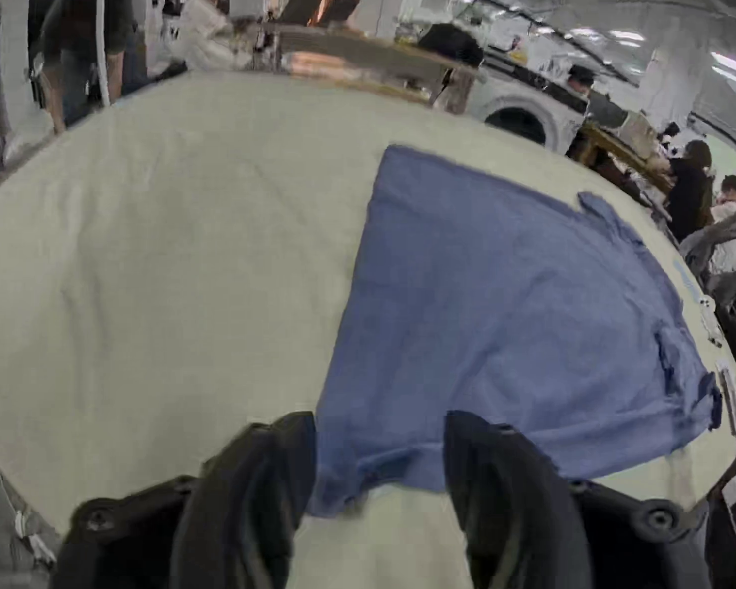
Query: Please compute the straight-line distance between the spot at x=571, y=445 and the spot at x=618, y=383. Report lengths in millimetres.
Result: 99
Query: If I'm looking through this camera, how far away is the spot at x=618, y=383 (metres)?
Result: 0.200
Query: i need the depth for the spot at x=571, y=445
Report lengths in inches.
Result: 6.5
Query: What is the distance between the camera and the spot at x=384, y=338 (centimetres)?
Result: 18.8
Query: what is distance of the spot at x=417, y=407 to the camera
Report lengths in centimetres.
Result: 16.6
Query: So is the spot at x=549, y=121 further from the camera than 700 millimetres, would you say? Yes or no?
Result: yes
